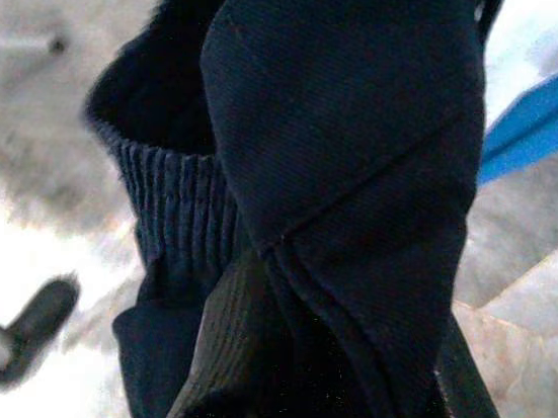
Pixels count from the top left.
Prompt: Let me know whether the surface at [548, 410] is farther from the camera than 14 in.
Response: yep

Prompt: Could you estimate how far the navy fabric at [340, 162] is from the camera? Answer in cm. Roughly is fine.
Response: Estimated at 6 cm.

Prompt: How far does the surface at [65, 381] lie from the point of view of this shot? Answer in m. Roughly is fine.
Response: Estimated at 0.66 m.

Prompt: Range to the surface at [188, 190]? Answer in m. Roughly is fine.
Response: That's 0.10 m.

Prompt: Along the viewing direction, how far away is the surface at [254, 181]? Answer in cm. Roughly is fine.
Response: Depth: 6 cm.

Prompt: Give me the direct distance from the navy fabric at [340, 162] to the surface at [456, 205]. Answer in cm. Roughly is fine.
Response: roughly 2 cm

